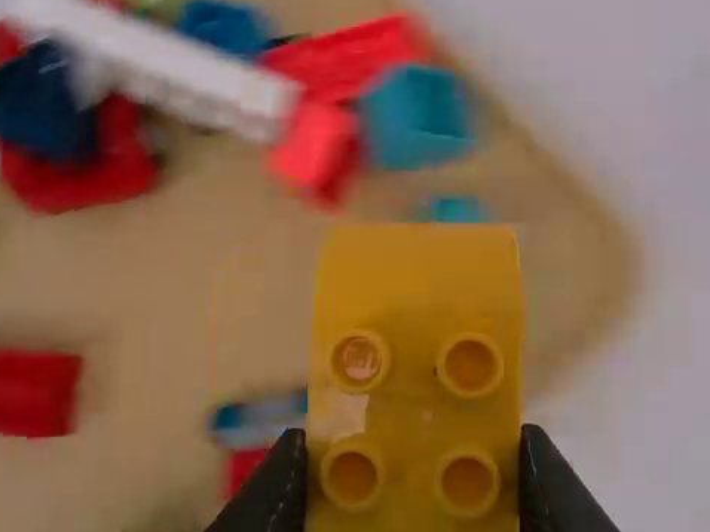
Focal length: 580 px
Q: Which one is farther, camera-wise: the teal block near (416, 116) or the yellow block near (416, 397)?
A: teal block
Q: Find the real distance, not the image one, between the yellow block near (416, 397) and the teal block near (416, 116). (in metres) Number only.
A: 0.15
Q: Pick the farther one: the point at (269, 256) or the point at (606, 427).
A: point at (269, 256)
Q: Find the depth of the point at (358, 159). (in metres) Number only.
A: 0.24
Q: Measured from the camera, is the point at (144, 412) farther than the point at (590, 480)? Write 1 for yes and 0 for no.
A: 1
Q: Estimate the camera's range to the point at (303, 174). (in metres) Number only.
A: 0.21
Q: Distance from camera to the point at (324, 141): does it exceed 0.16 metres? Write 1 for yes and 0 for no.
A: 1
